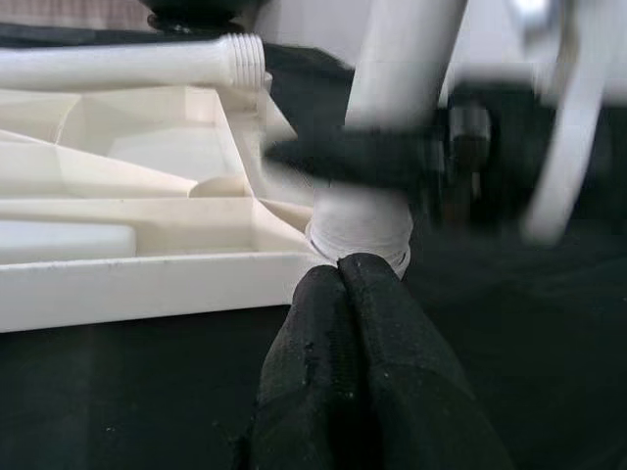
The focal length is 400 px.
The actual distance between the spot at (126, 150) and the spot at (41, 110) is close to 6.7 centimeters.
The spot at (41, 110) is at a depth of 31.2 centimeters.
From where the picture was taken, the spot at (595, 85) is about 11.5 centimeters away.
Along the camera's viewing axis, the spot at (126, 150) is 33.5 centimeters out.
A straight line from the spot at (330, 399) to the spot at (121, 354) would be 16.0 centimeters long.
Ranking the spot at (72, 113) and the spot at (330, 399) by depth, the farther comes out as the spot at (72, 113).
